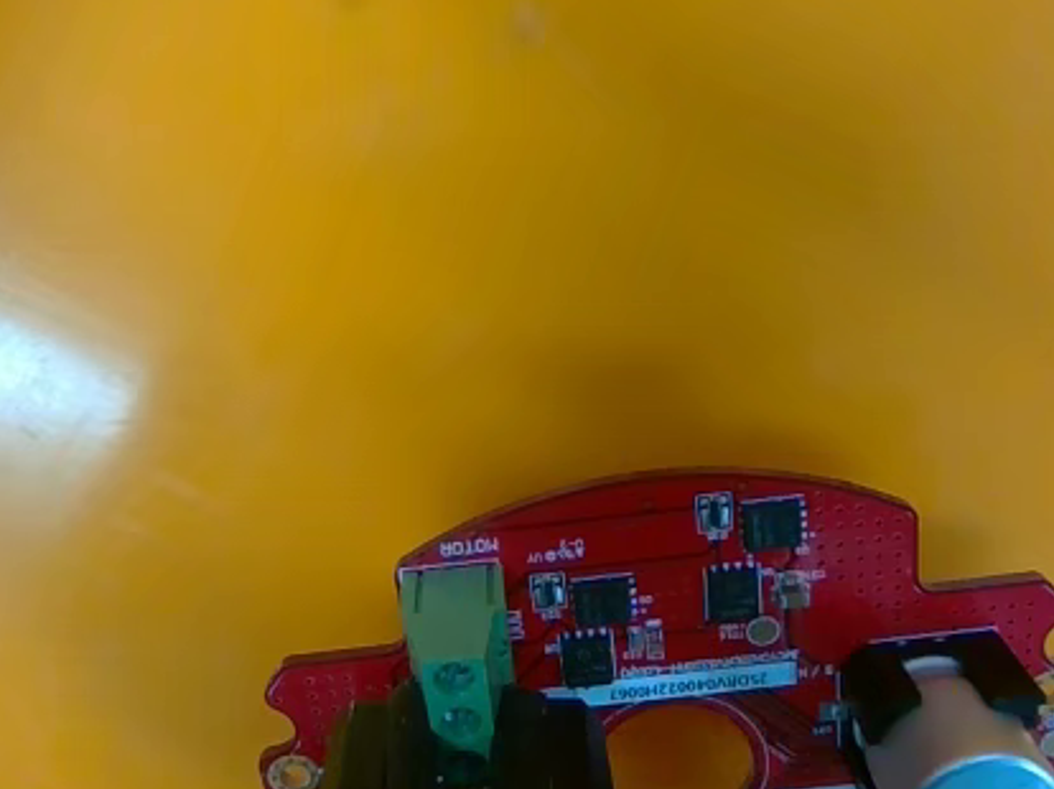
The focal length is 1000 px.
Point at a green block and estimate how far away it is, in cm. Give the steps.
Position in the image: (456, 645)
Endpoints: (447, 563), (470, 753)
Apparent size = √((470 - 447)² + (753 - 563)²) = 191 px
Real size ≈ 1.9 cm
Distance from the camera = focal length · real size / apparent size = 1000 · 1.9 / 191 = 9.9 cm
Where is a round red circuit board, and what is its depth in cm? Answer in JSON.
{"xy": [737, 657], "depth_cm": 11.2}
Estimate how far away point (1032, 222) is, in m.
0.110
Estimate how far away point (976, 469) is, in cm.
12.2
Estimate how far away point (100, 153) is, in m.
0.110
